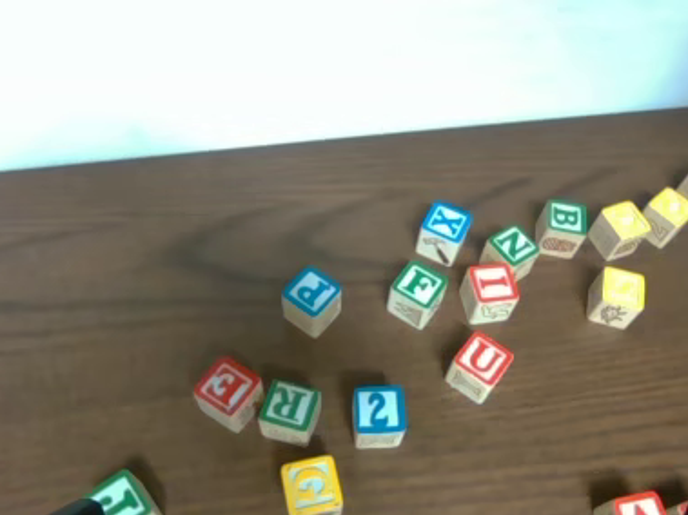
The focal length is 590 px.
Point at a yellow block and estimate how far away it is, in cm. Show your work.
Location: (313, 488)
Endpoints: (305, 459), (317, 514)
Apparent span = √((317 - 305)² + (514 - 459)²) = 56 px
True span ≈ 3.1 cm
Distance from the camera = focal length × true span / apparent span = 590 × 3.1 / 56 = 32.7 cm
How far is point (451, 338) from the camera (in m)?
0.418
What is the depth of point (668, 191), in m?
0.464
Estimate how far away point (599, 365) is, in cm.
41.9
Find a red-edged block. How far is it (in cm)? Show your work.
Location: (227, 390)
Endpoints: (204, 376), (255, 410)
Apparent span = √((255 - 204)² + (410 - 376)²) = 61 px
True span ≈ 3.7 cm
Distance from the camera = focal length × true span / apparent span = 590 × 3.7 / 61 = 35.8 cm
